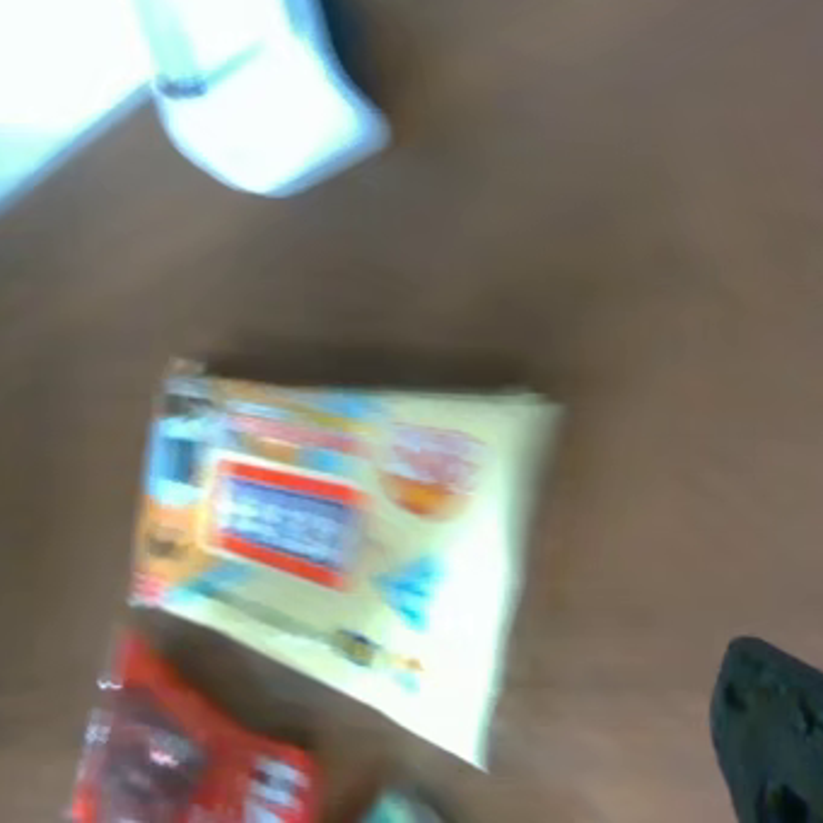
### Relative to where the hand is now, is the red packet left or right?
Left.

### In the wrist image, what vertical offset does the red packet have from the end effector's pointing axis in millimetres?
Down: 238 millimeters.

